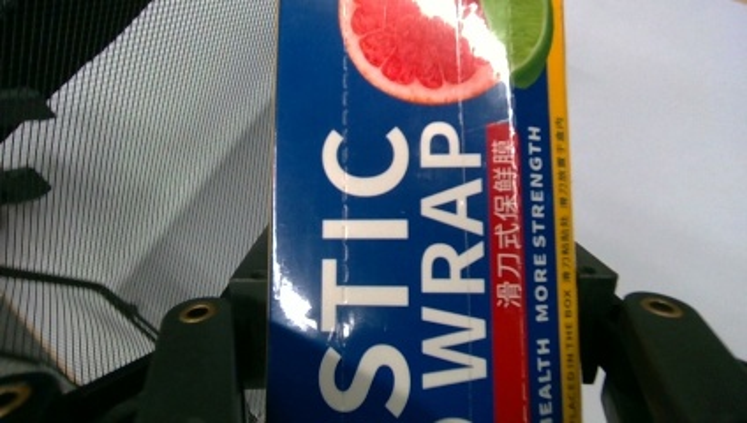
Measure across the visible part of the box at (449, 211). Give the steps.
Actual size ≈ 4.9 cm
Endpoints: (273, 211), (569, 211)
Size in pixels = 569 − 273 = 296 px
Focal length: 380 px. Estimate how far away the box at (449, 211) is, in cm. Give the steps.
Distance = focal length × actual size ÷ size in pixels = 380 × 4.9 ÷ 296 = 6.3 cm
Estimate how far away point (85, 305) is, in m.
0.28
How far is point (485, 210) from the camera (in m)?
0.06
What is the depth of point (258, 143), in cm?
31.3
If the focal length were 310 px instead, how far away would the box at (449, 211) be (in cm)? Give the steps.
Distance = focal length × actual size ÷ size in pixels = 310 × 4.9 ÷ 296 = 5.1 cm
